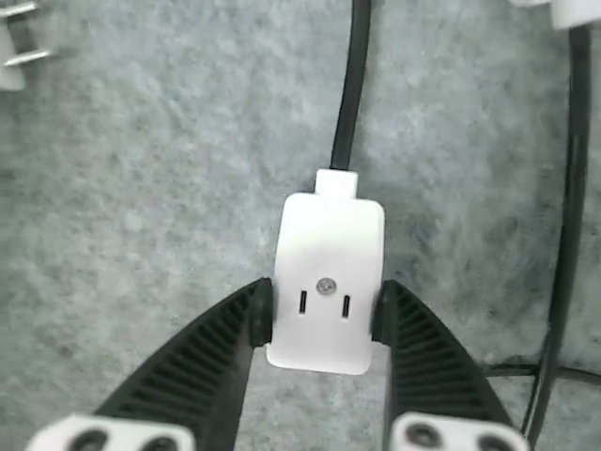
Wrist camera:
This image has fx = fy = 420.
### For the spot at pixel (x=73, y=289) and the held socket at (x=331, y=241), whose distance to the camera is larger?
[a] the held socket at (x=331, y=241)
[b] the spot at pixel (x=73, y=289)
[b]

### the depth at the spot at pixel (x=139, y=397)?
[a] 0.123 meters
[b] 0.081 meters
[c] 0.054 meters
[b]

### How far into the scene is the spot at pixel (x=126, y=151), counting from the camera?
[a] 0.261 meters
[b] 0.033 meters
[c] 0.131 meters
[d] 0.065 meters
[c]

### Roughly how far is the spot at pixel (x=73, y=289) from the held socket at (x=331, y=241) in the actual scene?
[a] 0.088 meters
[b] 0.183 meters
[a]

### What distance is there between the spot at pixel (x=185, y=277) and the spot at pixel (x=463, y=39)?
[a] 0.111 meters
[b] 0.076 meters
[a]

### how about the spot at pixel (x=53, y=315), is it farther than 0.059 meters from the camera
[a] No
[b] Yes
[b]

